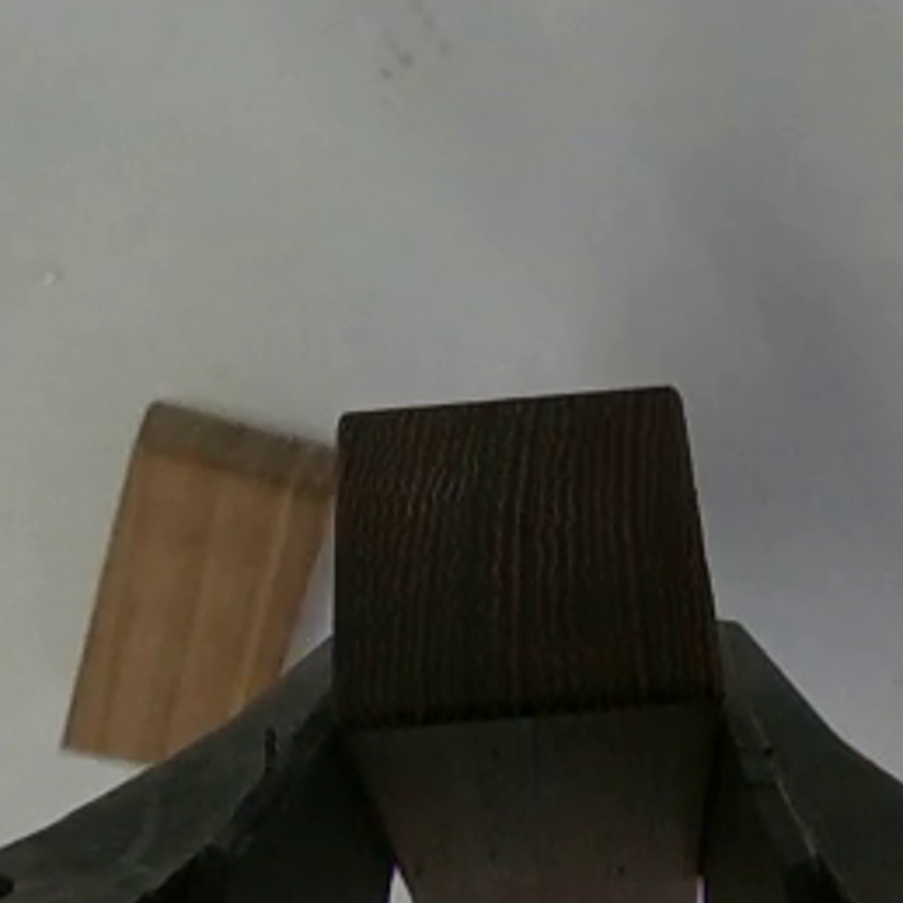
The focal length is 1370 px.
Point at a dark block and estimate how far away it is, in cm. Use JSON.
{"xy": [528, 636], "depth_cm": 10.6}
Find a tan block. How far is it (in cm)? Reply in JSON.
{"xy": [228, 500], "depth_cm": 19.9}
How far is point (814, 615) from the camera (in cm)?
23.9
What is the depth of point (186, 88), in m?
0.18
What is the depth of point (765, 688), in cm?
11.8
